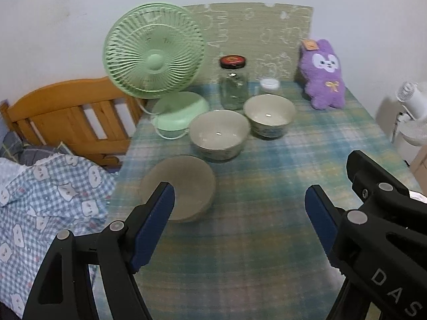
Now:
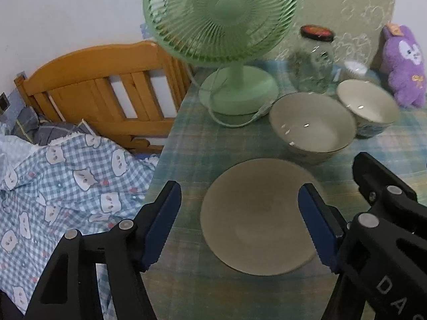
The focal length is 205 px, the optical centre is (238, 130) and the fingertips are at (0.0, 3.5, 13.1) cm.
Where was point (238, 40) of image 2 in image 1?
[165, 80]
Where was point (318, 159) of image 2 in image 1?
[221, 155]
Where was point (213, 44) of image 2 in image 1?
[149, 84]
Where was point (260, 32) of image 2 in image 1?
[180, 72]
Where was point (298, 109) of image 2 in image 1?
[211, 122]
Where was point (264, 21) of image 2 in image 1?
[181, 65]
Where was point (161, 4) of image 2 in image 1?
[114, 58]
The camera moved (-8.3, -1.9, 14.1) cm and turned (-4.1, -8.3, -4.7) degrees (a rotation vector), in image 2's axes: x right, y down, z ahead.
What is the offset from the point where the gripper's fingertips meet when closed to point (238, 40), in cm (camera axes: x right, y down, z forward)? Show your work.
Same point in image 1: (165, 80)
Lens distortion: too large to triangulate
Depth: about 25.5 cm
Right of the camera: about 0.0 cm
Down from the camera: about -12.1 cm
From the fingertips = (right, down, depth) - fingertips = (0.0, -12.1, 25.5) - (0.0, 3.5, 13.1) = (0.0, -15.6, 12.4) cm
Between the fingers? no
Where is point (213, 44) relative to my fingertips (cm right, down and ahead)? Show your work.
Same point in image 1: (149, 84)
Lens distortion: too large to triangulate
Depth: about 25.5 cm
Right of the camera: about -3.3 cm
Down from the camera: about -11.5 cm
From the fingertips = (right, down, depth) - fingertips = (-3.3, -11.5, 25.5) - (0.0, 3.5, 13.1) = (-3.3, -15.0, 12.4) cm
Between the fingers? no
